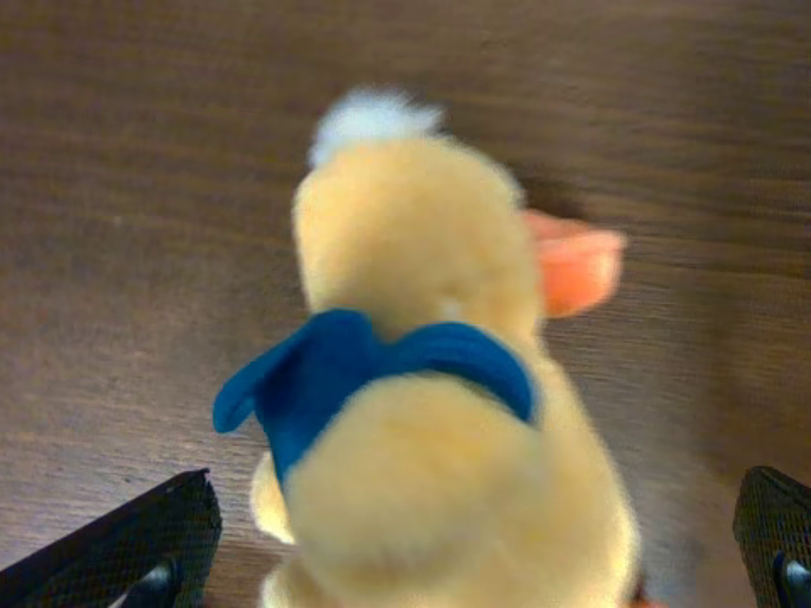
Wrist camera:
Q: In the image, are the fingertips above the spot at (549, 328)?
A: no
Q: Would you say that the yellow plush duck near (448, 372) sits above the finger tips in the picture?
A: yes
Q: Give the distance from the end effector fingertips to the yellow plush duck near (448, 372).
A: 1.2 inches
